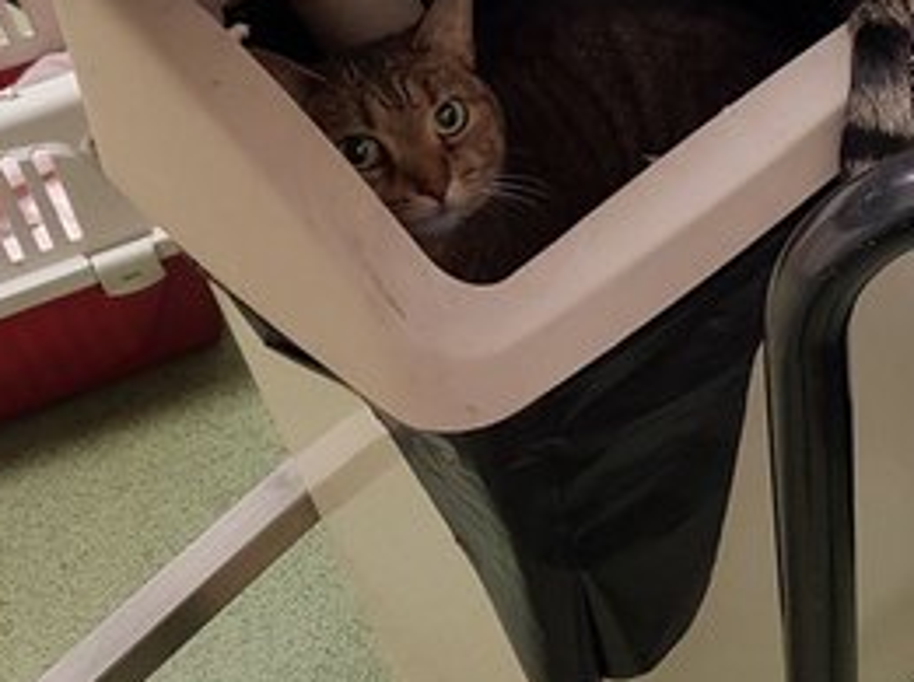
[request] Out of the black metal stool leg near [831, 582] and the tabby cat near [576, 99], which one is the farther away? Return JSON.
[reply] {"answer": "tabby cat"}
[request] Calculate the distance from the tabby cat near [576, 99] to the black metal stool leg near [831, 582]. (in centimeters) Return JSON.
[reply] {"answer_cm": 38.6}
